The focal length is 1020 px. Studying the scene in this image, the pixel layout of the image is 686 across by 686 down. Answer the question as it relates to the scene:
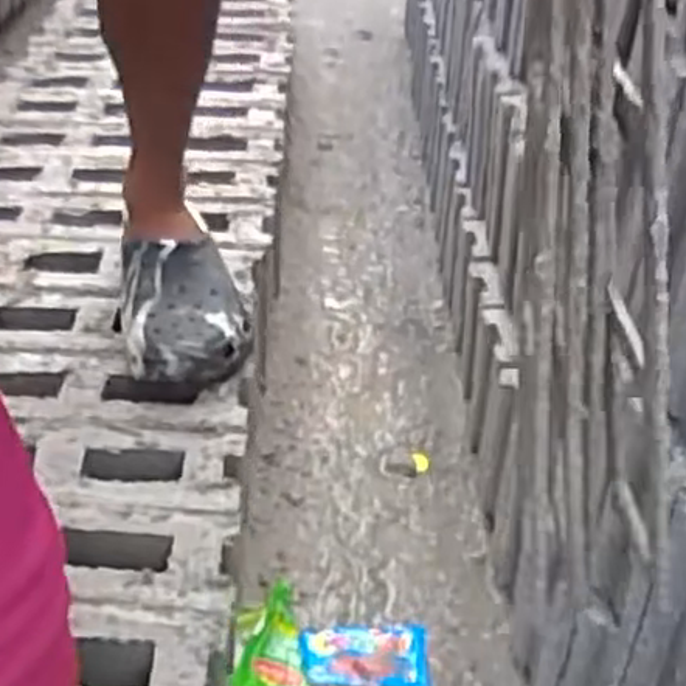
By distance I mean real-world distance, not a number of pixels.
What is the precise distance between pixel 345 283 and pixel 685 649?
3.242ft

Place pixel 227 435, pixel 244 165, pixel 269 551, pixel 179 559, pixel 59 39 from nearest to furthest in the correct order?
pixel 179 559
pixel 227 435
pixel 269 551
pixel 244 165
pixel 59 39

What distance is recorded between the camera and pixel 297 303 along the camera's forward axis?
1.495 meters

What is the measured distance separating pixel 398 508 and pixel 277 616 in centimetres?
23.3

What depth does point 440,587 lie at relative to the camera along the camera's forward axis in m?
1.077

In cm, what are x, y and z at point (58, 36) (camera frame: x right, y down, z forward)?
(-46.0, -49.5, 162.0)

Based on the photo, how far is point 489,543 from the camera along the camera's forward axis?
113.1cm

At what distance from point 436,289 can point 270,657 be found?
736mm

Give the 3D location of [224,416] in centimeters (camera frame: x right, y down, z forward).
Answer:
(-10.2, 6.3, 86.7)

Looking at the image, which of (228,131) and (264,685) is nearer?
(264,685)

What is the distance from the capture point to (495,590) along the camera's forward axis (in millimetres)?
1076

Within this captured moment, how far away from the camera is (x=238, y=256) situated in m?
1.065

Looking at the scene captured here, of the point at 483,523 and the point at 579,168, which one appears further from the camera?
the point at 483,523

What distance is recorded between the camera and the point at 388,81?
2367 mm

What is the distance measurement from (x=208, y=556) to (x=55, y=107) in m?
0.846

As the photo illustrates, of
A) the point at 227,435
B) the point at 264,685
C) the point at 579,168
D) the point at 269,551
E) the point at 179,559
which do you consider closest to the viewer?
the point at 579,168

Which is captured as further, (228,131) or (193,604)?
(228,131)

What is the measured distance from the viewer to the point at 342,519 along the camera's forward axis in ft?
3.728

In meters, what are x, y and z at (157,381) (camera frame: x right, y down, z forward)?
(-0.157, 0.032, 0.859)

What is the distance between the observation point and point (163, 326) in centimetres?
88.5

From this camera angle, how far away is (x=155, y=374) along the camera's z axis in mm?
858

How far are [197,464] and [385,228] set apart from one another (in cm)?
96.4
